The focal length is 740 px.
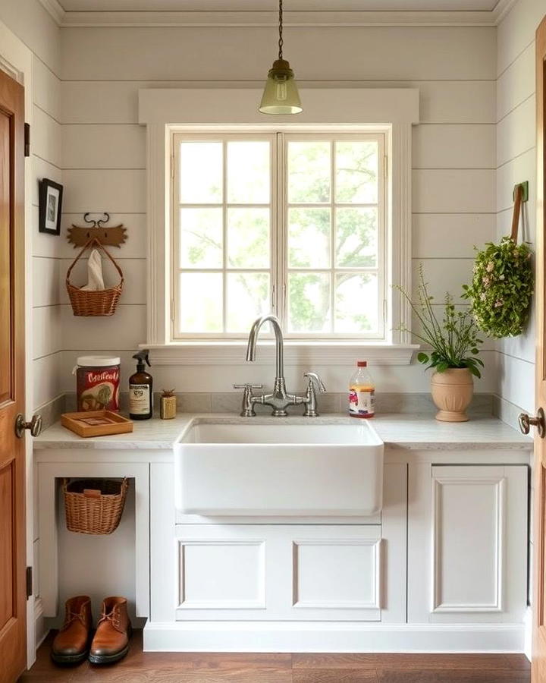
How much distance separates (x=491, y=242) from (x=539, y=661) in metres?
1.65

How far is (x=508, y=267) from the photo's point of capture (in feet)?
8.74

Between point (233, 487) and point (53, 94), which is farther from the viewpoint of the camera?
point (53, 94)

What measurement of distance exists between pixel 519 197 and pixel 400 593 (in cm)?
152

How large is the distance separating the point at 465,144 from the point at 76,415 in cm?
194

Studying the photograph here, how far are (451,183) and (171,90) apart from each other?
48.5 inches

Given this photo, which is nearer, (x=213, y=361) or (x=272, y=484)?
(x=272, y=484)

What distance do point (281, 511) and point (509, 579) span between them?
34.0 inches

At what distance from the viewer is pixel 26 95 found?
2.48m

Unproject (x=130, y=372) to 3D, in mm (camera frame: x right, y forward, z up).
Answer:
(-613, 3178, -132)

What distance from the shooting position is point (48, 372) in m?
2.96

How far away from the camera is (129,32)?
3.09 m

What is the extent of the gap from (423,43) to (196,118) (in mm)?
1001

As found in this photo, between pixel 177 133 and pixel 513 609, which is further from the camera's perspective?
pixel 177 133

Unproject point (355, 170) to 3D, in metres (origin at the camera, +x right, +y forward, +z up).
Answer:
(0.36, 3.19, 0.74)

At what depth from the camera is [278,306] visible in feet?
10.5

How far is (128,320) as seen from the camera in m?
3.16

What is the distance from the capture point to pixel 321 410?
10.4 feet

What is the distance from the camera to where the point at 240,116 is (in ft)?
10.1

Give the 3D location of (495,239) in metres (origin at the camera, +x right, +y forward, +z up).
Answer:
(0.94, 3.11, 0.43)

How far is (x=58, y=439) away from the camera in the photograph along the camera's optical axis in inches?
105
